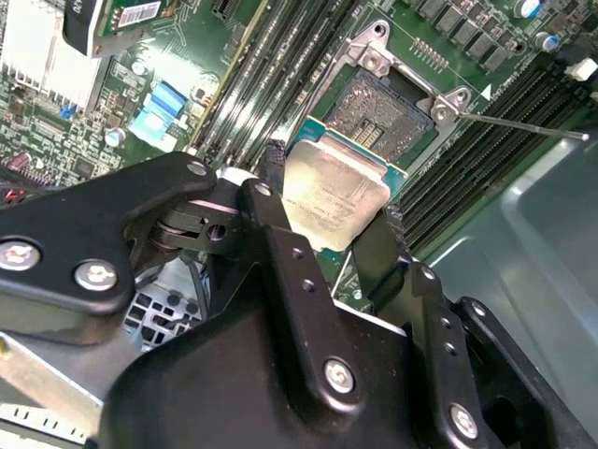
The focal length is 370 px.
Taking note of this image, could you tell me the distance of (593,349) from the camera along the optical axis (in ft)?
0.470

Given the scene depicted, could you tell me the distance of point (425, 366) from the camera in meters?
0.078

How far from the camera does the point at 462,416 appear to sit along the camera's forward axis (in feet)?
0.224

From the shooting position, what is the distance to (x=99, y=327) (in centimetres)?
6.0

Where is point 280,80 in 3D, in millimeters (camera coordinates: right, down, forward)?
(-9, -73, 191)

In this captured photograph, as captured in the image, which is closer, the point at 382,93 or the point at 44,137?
the point at 382,93

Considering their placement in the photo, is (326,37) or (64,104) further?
(64,104)

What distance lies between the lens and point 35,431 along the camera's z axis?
0.254 meters

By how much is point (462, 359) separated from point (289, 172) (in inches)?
3.38

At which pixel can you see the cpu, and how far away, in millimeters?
(336, 192), 144 millimeters

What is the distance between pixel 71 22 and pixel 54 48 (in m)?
0.079

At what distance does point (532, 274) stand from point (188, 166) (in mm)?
172

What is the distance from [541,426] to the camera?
0.081 metres

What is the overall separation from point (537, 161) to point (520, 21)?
0.080 m

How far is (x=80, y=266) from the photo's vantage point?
0.203ft

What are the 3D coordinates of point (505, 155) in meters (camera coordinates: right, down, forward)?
(0.119, -0.038, 0.209)

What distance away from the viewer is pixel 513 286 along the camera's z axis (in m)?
0.188

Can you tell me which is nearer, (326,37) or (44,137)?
(326,37)
